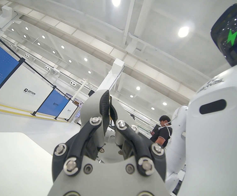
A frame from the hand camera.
Please determine how far apart the point at (27,173) and the point at (61,95) are. Use feet. Digits only.
12.8
In this image, which is closer: the point at (27,119) or the point at (12,161)?
point at (12,161)
Give the depth of the point at (29,112) relative to the camera. Use feet. Digits only.
8.9
